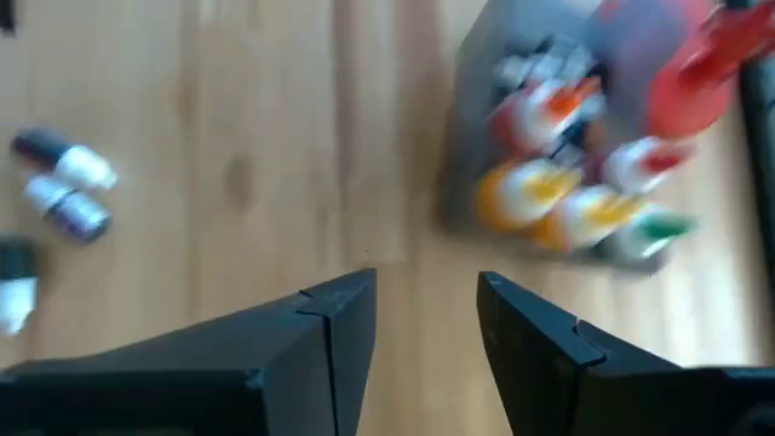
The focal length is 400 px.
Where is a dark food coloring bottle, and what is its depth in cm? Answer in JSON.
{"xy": [79, 217], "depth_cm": 21.4}
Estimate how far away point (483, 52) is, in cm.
32.0
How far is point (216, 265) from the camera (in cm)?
24.7
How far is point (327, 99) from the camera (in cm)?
27.9
